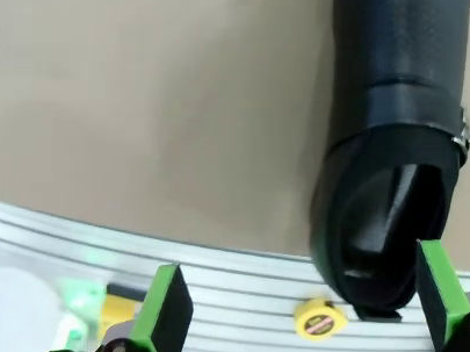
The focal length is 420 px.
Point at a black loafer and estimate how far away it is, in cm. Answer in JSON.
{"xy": [399, 133], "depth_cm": 19.4}
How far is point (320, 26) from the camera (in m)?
0.26
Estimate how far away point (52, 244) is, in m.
0.45
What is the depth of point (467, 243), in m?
0.34
